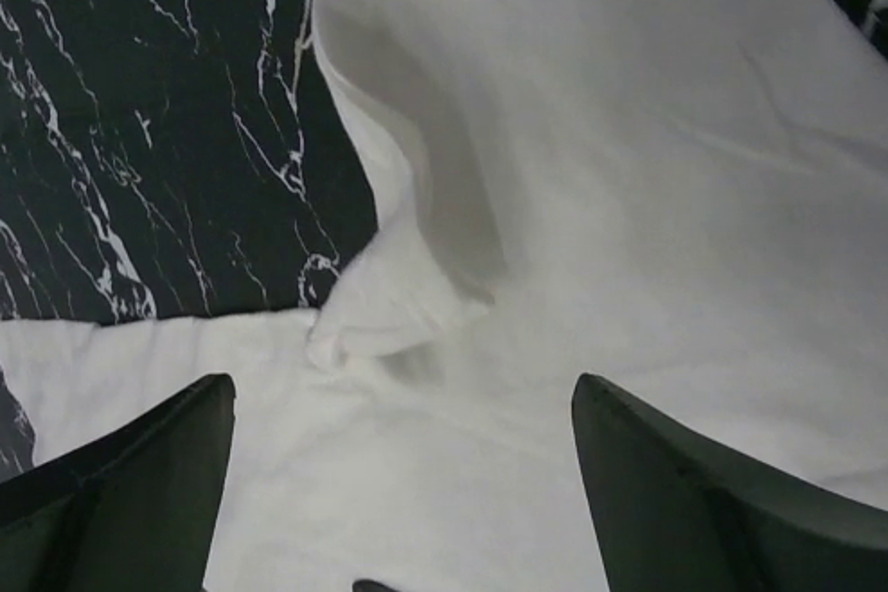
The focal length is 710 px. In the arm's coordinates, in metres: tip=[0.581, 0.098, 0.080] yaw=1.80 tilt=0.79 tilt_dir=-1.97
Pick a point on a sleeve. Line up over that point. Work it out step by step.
Sleeve: at (403, 216)
Going straight down, the gripper lands at: (549, 292)
Offset right in the image ≈ -0.044 m
Offset up in the image ≈ 0.015 m
Image right, in the arm's axes = (cos(yaw), sin(yaw)) = (cos(1.80), sin(1.80)) = (-0.227, 0.974)
Image up, in the arm's axes = (-sin(yaw), cos(yaw)) = (-0.974, -0.227)
Move = offset right × image right + offset up × image up = -0.044 × (-0.227, 0.974) + 0.015 × (-0.974, -0.227) = (-0.005, -0.046) m
Target = tip + move = (0.581, 0.098) + (-0.005, -0.046) = (0.576, 0.052) m
Length of the move = √((-0.005)² + (-0.046)²) = 0.046 m
Lined up before the move (within 0.02 m)? 0.046 ≥ 0.02, so no
